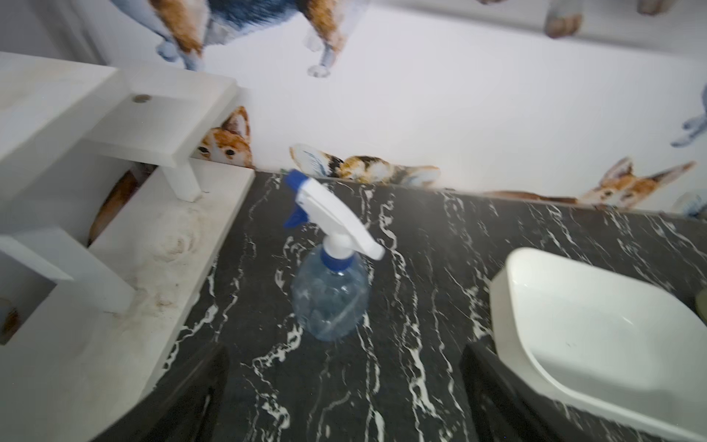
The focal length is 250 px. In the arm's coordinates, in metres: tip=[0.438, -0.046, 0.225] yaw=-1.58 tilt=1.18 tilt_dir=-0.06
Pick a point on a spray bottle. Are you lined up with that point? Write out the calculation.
Spray bottle: at (330, 283)
Where the gripper would land if lowered vertically: (319, 409)
Gap right in the picture ≈ -0.001 m
Gap up in the picture ≈ 0.078 m
Picture right, in the arm's axes = (cos(yaw), sin(yaw)) = (cos(-1.58), sin(-1.58)) = (-0.009, -1.000)
Picture up, in the arm's axes = (-sin(yaw), cos(yaw)) = (1.000, -0.009)
Move = gap right × picture right + gap up × picture up = -0.001 × (-0.009, -1.000) + 0.078 × (1.000, -0.009) = (0.078, 0.000) m
Target = tip + move = (0.438, -0.046) + (0.078, 0.000) = (0.516, -0.046) m
Distance to move = √(0.078² + 0.000²) = 0.078 m
Lined up (within 0.02 m)? 0.078 ≥ 0.02, so no
